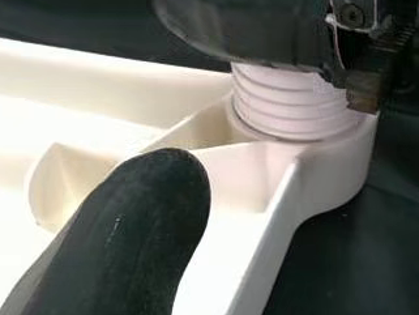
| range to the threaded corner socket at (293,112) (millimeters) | 177 |
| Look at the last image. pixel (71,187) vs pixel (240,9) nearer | pixel (240,9) |
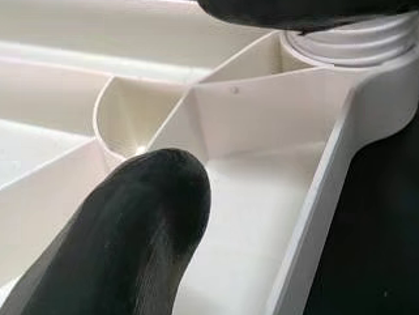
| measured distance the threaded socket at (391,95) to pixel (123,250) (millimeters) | 136 |
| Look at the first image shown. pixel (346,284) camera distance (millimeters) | 198 |
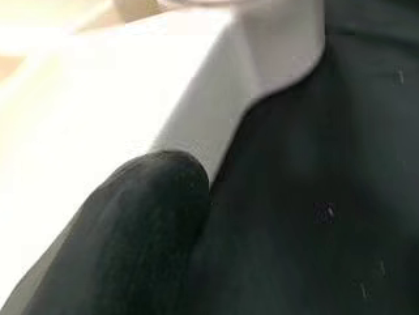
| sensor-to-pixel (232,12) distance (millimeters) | 152 |
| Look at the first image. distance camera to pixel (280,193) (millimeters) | 167 |
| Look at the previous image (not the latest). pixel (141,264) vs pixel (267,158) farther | pixel (267,158) |
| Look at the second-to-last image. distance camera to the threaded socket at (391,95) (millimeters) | 177 |
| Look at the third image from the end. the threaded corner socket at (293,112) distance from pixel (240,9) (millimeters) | 46 |
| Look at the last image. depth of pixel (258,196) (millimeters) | 165 |
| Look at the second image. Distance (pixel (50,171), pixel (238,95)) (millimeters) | 68 |
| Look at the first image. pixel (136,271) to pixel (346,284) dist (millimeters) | 148 |
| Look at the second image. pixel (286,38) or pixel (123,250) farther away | pixel (286,38) |
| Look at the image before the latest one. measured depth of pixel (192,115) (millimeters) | 185 |
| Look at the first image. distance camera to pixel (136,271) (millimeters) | 69 |
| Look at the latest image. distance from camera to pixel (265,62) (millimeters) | 167 |
